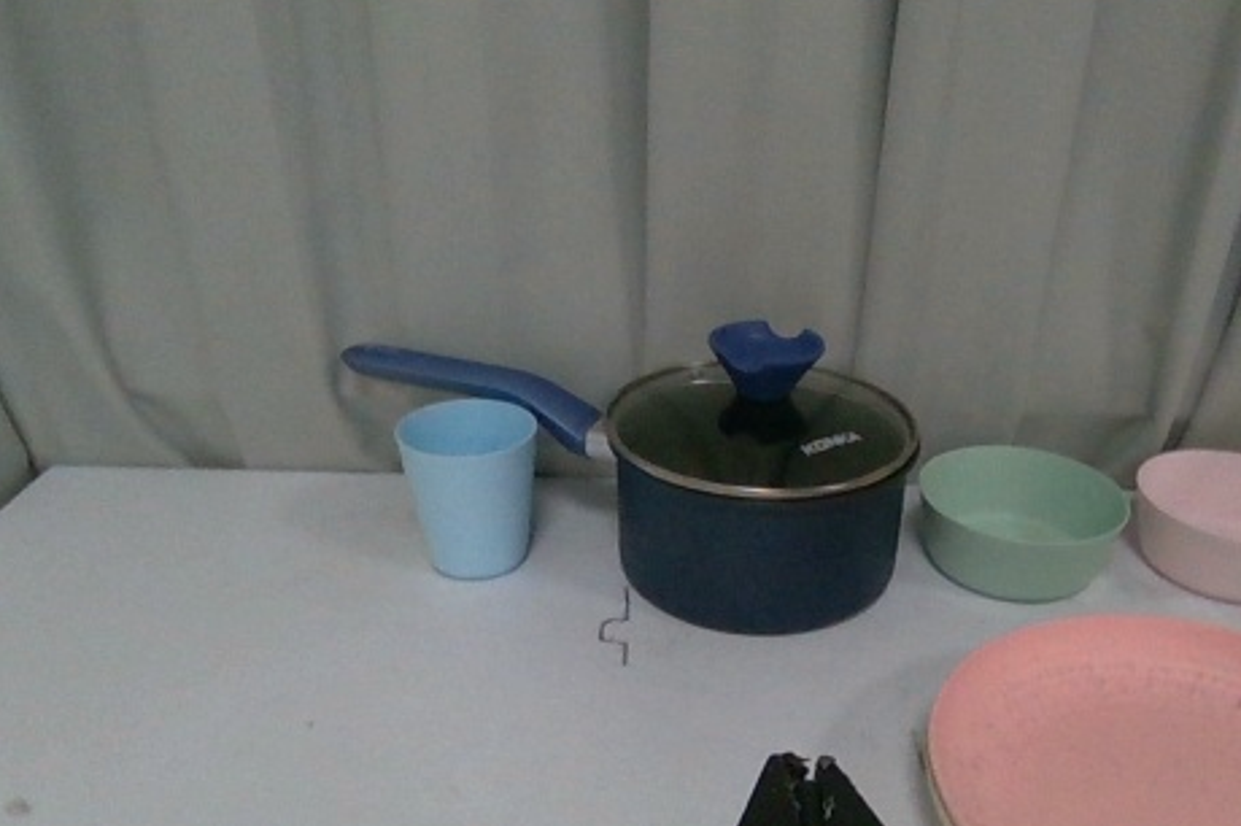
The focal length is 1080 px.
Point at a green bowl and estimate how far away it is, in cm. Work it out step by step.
Location: (1045, 549)
Edge pixels: (921, 523), (1126, 523)
Span in the image = 1126 - 921 = 205 px
Physical span: about 11.4 cm
Distance = focal length * physical span / span in the image = 1080 * 11.4 / 205 = 60.1 cm
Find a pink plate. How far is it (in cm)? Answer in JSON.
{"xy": [1218, 824], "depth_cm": 44.4}
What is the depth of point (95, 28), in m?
0.55
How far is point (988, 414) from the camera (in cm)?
67.5
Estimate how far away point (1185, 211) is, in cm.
60.1
